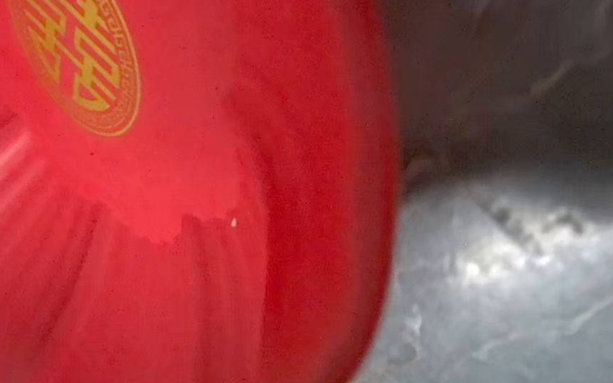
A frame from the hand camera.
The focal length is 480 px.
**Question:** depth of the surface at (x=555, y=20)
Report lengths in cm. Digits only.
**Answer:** 7.3

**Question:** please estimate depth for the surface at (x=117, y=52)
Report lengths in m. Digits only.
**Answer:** 0.125

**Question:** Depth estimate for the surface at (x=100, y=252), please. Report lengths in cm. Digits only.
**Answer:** 17.4

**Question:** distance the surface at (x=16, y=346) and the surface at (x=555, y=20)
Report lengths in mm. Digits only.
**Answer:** 194

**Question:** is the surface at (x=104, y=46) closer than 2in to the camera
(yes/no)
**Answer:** no

